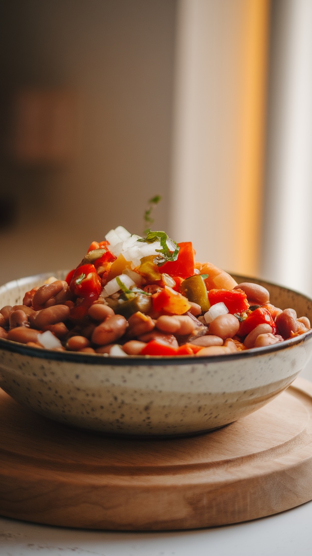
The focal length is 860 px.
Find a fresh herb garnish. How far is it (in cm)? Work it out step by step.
Location: (164, 246)
Edges: (147, 230), (174, 260)
Size in the image = sqrt((174 - 147)^2 + (260 - 230)^2) = 40 px
Actual size: about 1.8 cm
Depth = focal length * actual size / size in the image = 860 * 1.8 / 40 = 38.7 cm
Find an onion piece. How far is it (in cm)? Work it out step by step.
Location: (115, 286)
Edges: (101, 292), (131, 278)
Size in the image = sqrt((131 - 101)^2 + (292 - 278)^2) = 33 px
Actual size: about 1.4 cm
Depth = focal length * actual size / size in the image = 860 * 1.4 / 33 = 36.5 cm
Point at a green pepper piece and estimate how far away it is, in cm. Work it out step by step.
Location: (130, 304)
Edges: (110, 306), (151, 304)
Size in the image = sqrt((151 - 110)^2 + (306 - 304)^2) = 41 px
Actual size: about 1.7 cm
Depth = focal length * actual size / size in the image = 860 * 1.7 / 41 = 35.7 cm
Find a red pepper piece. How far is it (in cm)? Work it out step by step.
Location: (229, 299)
Edges: (208, 293), (249, 304)
Size in the image = sqrt((249 - 208)^2 + (304 - 293)^2) = 42 px
Actual size: about 1.9 cm
Depth = focal length * actual size / size in the image = 860 * 1.9 / 42 = 38.9 cm
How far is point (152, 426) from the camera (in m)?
0.336
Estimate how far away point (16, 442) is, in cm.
35.3
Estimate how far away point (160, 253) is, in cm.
38.1
